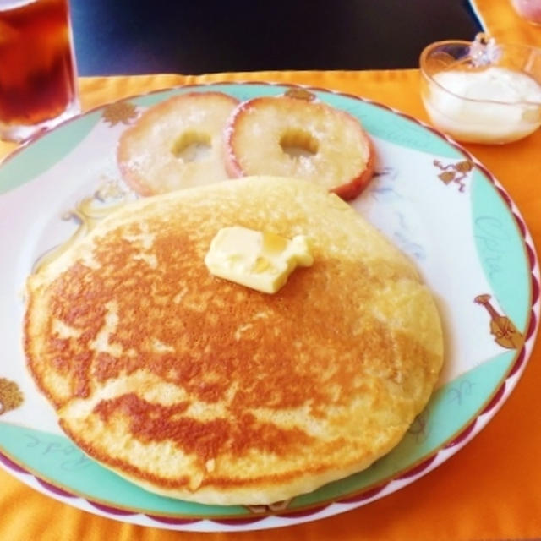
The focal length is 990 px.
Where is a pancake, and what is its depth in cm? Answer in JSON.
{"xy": [234, 346], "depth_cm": 39.6}
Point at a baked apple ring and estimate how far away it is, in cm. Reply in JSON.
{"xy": [299, 143], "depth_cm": 51.5}
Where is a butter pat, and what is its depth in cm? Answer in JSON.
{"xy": [256, 257], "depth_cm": 41.0}
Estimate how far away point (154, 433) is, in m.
0.379
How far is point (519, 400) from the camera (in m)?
0.419
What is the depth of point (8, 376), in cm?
40.9
